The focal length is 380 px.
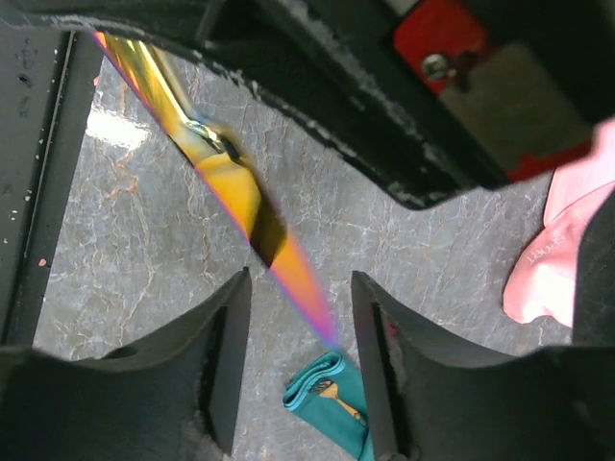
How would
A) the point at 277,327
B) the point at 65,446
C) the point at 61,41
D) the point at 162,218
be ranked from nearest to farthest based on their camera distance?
the point at 65,446 < the point at 61,41 < the point at 162,218 < the point at 277,327

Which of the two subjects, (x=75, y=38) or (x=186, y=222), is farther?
(x=186, y=222)

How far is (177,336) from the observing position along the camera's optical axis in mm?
87

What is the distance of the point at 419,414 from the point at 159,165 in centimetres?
27.0

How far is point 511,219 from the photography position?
410 mm

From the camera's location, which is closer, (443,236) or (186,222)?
(186,222)

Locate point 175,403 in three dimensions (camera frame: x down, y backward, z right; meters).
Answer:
(0.030, -0.064, -0.022)

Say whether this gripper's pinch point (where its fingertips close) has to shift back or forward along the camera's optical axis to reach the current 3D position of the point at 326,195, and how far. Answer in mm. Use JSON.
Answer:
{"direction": "forward", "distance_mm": 187}

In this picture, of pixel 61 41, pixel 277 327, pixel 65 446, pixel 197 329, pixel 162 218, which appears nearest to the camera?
pixel 65 446

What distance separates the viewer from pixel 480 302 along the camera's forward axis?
17.84 inches

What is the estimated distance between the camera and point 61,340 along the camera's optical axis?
0.324m

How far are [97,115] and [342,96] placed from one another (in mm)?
267

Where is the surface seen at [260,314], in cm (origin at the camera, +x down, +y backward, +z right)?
(8.2, -37.1, -4.4)

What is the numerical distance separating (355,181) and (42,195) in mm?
247

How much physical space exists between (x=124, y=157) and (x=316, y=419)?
350 millimetres

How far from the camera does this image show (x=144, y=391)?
2.04 inches

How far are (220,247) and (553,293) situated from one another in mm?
360

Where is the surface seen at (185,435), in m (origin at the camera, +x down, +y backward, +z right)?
(0.038, -0.069, -0.022)

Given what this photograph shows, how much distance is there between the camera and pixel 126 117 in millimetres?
267

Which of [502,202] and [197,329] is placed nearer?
[197,329]

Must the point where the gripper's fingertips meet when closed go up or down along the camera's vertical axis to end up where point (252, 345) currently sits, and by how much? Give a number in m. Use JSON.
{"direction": "down", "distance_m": 0.096}

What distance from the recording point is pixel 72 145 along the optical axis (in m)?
0.265

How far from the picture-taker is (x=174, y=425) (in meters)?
0.064

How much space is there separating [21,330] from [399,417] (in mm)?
350

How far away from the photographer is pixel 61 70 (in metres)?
0.246

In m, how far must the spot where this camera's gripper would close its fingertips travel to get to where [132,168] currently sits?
0.197

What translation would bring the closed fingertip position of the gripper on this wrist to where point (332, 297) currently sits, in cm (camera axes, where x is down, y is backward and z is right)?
(4.7, -23.8, 3.0)
